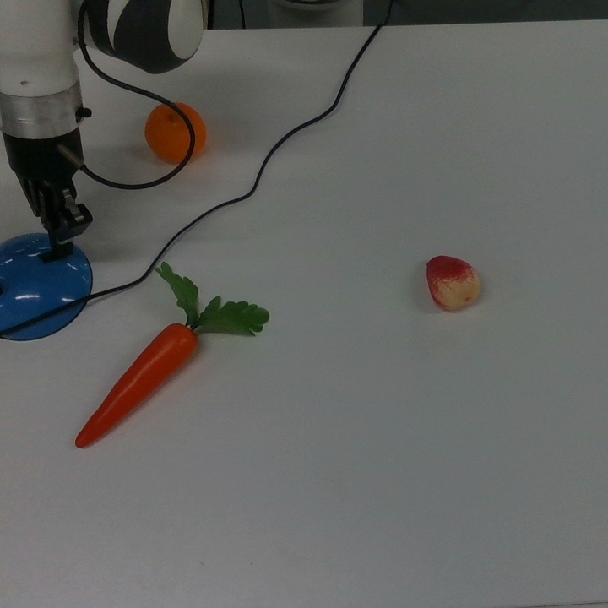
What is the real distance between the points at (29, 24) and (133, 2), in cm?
9.7
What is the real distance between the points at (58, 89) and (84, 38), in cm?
6.4
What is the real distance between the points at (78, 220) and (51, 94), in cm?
14.2
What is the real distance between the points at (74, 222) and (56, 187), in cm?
4.1
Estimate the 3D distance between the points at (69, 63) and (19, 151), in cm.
10.8
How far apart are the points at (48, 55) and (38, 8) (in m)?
0.045
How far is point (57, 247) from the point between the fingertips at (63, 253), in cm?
2.3
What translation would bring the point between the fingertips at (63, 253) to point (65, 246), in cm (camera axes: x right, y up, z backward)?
1.2, 0.7, 2.4
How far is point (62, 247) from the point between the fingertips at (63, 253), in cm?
2.8
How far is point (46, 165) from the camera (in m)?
0.776
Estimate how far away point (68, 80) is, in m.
0.733
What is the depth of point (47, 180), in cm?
78.8
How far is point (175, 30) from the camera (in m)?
0.729
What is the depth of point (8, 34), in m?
0.671
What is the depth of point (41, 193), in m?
0.812
